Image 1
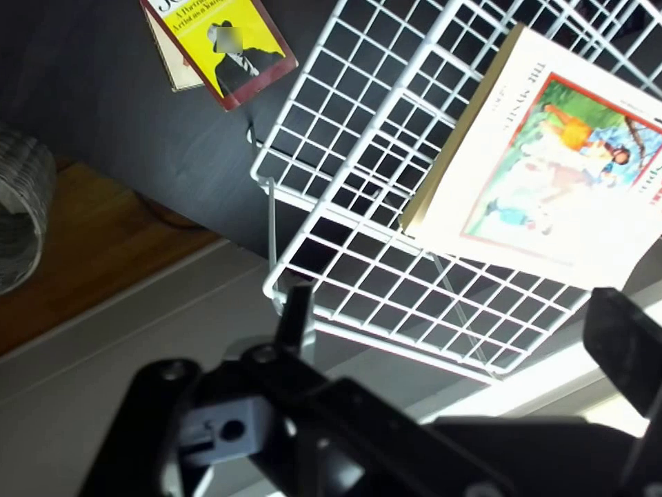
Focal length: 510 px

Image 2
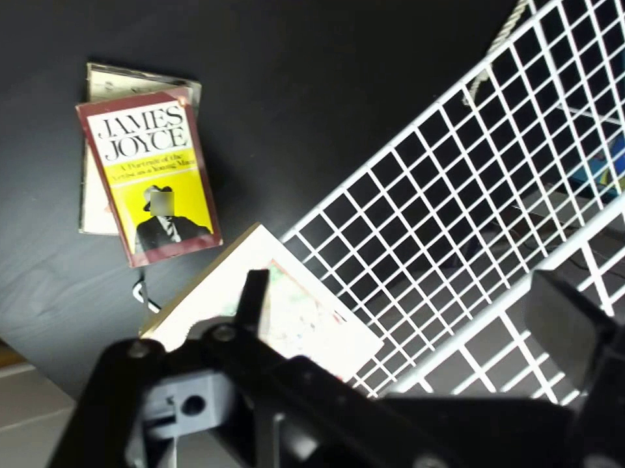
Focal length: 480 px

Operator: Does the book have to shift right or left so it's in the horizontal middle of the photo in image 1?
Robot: Left.
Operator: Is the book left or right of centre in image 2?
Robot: Left.
